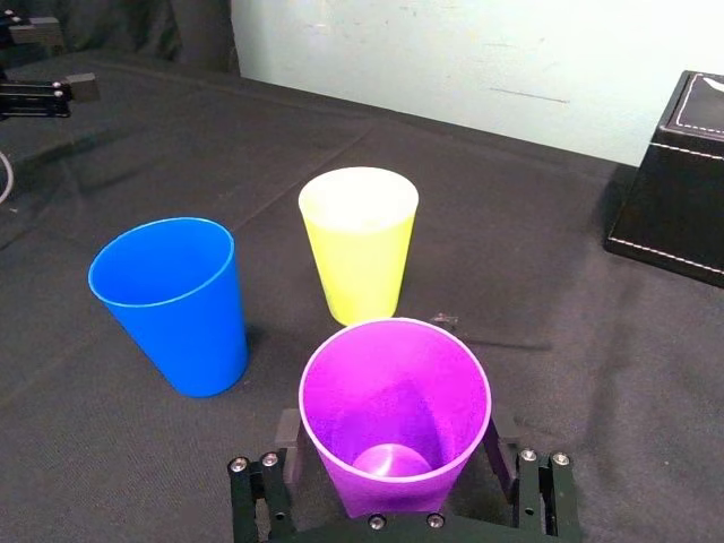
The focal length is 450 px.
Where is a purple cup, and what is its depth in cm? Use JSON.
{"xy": [393, 412], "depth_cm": 19.0}
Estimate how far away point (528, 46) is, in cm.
64.7
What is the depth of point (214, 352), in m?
0.218
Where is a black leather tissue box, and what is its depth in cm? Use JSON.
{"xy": [679, 181], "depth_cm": 27.5}
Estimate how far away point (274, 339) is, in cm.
27.2
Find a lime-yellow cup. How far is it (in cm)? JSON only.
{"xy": [358, 243], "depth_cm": 22.0}
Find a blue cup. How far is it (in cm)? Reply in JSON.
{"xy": [169, 303], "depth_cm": 18.1}
